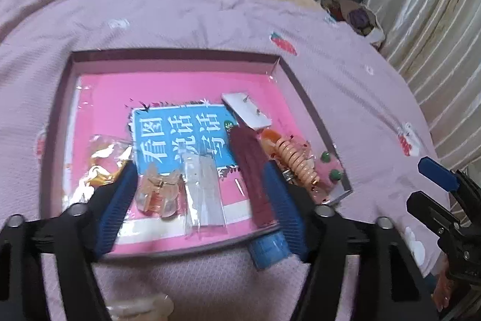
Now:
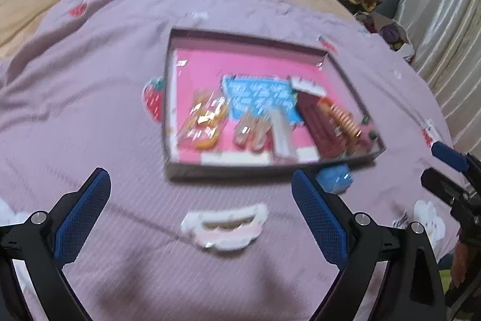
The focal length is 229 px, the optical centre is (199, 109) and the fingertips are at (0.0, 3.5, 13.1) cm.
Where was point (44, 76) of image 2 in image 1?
out of view
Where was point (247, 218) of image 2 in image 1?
[145, 312]
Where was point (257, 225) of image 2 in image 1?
[160, 319]
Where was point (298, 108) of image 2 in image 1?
[231, 147]
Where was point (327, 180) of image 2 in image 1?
[264, 252]
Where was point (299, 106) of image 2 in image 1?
[232, 146]
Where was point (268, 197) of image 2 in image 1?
[178, 283]
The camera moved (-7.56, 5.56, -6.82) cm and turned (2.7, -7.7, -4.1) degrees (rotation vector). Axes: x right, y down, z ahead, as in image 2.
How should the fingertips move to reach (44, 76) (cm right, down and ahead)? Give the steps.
Match in image 1: out of view, so can't triangulate
Depth by eye ~ 26.2 cm
Right of the camera ~ -21.5 cm
Down from the camera ~ -4.6 cm
From the fingertips = (right, down, depth) - fingertips = (-21.5, -4.6, 26.2) - (0.0, 3.5, 13.1) = (-21.5, -8.1, 13.1) cm
Between the fingers? no
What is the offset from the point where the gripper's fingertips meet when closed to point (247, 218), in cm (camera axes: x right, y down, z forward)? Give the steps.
Match in image 1: (145, 312)
Lens distortion: too large to triangulate
Depth by eye ~ 18.2 cm
Right of the camera ~ 4.2 cm
Down from the camera ~ 9.6 cm
From the fingertips = (right, down, depth) - fingertips = (4.2, 9.6, 18.2) - (0.0, 3.5, 13.1) = (4.2, 6.1, 5.1) cm
Between the fingers? no
